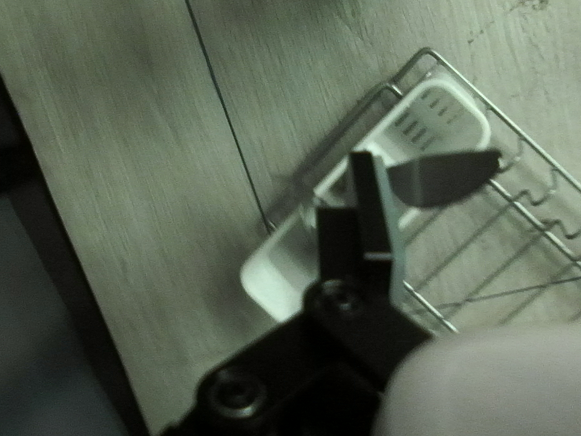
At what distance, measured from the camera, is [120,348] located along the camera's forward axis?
0.531 meters

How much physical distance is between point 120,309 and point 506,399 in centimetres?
47.5

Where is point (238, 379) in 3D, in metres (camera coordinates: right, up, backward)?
(-0.008, -0.024, -0.098)

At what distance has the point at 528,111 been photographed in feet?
1.293

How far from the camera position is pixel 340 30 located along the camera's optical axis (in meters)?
0.409

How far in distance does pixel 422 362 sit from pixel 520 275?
369 millimetres

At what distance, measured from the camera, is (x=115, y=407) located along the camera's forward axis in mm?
564

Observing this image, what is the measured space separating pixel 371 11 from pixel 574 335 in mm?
352

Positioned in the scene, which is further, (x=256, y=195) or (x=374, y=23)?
(x=256, y=195)

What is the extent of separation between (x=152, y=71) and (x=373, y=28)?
0.156m

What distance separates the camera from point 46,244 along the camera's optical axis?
56.4 cm

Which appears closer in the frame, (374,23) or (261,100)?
(374,23)

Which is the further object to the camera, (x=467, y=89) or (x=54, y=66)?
(x=54, y=66)

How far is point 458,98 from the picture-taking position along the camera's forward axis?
307 mm

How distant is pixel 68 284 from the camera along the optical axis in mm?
563

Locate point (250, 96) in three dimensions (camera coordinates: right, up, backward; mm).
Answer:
(-27, 82, -438)

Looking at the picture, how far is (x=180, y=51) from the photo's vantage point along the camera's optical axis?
1.451ft

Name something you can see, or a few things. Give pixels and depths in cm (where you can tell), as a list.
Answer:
- flat dark utensil (449, 178)
- white holder (439, 114): 31.3 cm
